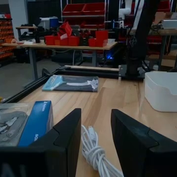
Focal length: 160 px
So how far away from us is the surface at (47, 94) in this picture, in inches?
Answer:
Roughly 23 in from the viewpoint.
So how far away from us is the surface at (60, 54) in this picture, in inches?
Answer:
Roughly 136 in from the viewpoint.
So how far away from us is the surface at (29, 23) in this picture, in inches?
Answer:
Roughly 217 in from the viewpoint.
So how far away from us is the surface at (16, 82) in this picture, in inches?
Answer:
Roughly 139 in from the viewpoint.
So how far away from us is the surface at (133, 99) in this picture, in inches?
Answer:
Roughly 22 in from the viewpoint.
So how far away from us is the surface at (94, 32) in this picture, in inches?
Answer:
Roughly 99 in from the viewpoint.
